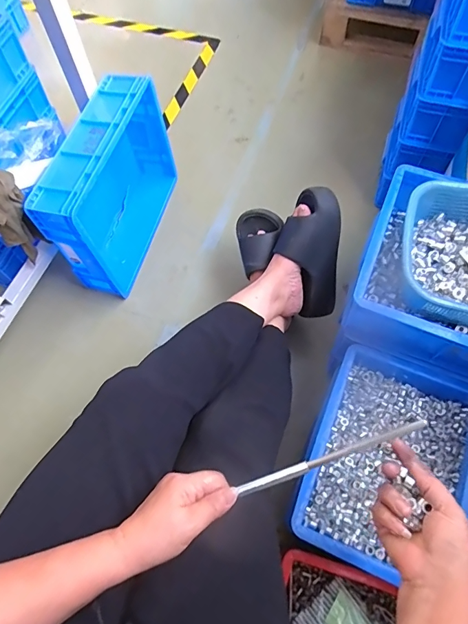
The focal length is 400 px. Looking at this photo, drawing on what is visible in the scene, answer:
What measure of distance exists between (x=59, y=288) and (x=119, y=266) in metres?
0.149

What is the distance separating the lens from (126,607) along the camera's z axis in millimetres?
409

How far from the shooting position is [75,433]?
493 mm

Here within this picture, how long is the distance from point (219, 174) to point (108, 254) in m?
0.406

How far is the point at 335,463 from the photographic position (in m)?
0.617

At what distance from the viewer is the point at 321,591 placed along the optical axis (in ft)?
1.978

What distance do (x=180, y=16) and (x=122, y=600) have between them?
84.62 inches

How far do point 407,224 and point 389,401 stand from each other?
0.290 m

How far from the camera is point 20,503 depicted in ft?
1.481

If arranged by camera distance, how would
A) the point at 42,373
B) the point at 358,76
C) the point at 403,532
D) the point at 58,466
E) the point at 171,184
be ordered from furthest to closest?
the point at 358,76, the point at 171,184, the point at 42,373, the point at 58,466, the point at 403,532

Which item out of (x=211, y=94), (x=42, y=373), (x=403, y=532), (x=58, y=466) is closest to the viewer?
(x=403, y=532)

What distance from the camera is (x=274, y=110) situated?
4.001 feet

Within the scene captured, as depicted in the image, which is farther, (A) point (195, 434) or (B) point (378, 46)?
(B) point (378, 46)

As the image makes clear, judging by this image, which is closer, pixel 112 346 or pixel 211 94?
pixel 112 346

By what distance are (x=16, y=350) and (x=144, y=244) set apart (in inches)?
15.31

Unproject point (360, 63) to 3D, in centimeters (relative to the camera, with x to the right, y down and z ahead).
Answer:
(44.3, -86.6, 138.1)

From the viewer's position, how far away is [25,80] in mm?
833

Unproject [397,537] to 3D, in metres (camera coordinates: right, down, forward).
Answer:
(0.168, 0.231, 0.406)

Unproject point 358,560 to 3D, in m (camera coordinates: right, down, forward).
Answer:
(0.170, 0.339, 0.539)

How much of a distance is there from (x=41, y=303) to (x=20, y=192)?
299mm

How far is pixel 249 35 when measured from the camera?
1.399 meters

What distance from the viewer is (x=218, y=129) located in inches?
47.78

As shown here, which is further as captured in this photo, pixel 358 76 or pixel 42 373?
pixel 358 76
